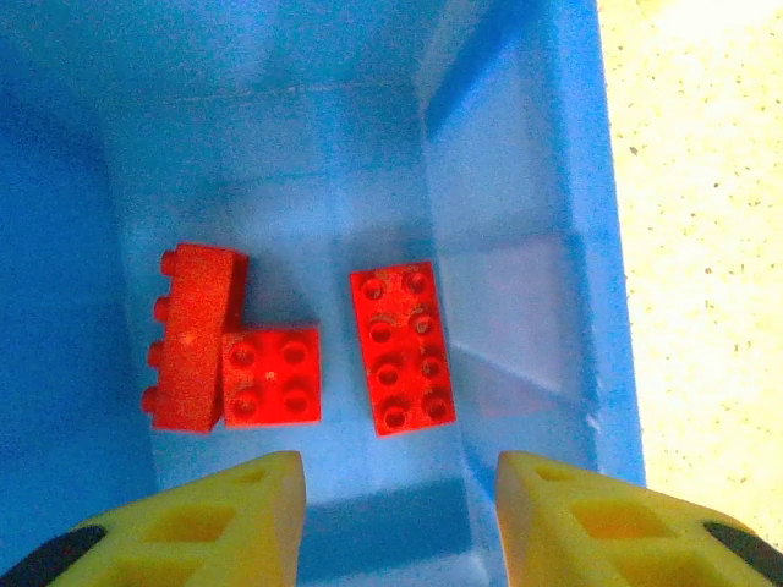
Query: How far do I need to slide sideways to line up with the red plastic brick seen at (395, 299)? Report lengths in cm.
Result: left: 0.1 centimeters
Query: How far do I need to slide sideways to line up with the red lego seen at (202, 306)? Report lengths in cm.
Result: left: 6.5 centimeters
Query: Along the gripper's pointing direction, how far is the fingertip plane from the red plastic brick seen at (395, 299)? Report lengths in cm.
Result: 9.3 centimeters
